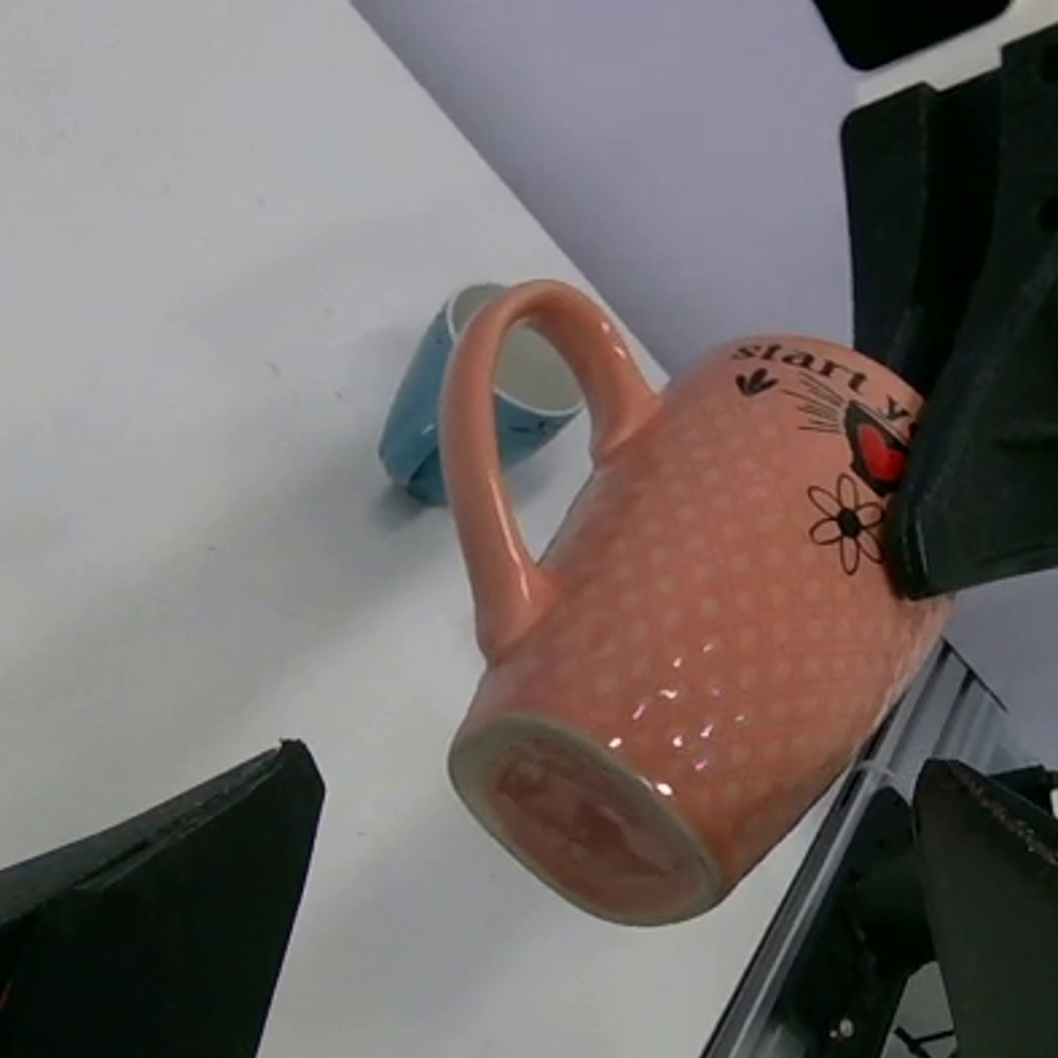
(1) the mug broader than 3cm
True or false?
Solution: true
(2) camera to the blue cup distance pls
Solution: Maybe 50.9cm.
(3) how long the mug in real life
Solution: Probably 9.1cm.
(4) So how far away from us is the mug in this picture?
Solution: Close to 14.8cm.
